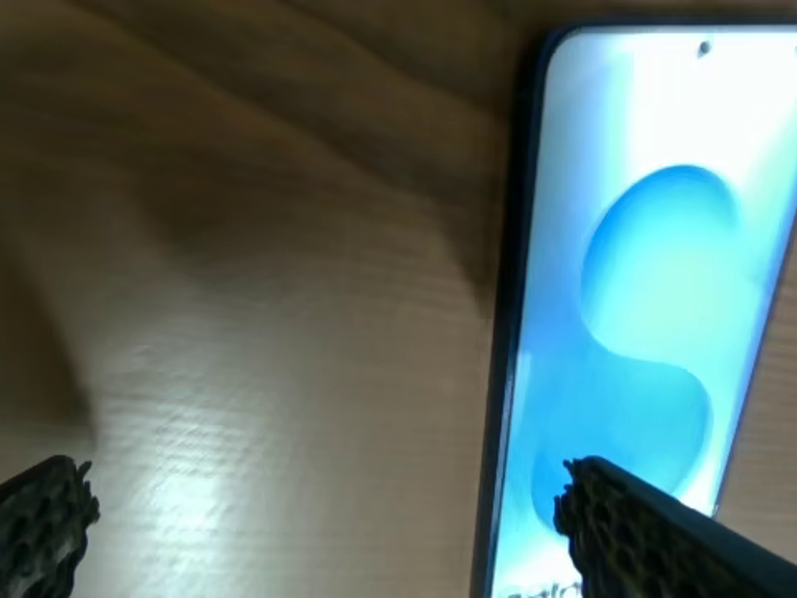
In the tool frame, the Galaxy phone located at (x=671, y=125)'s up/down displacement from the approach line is 56 mm up.
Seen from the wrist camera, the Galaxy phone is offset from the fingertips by 72 mm to the right.
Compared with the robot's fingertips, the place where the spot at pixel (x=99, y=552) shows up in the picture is lower.
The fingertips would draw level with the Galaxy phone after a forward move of 41 mm.
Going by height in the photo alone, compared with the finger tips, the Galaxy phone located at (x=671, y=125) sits higher.
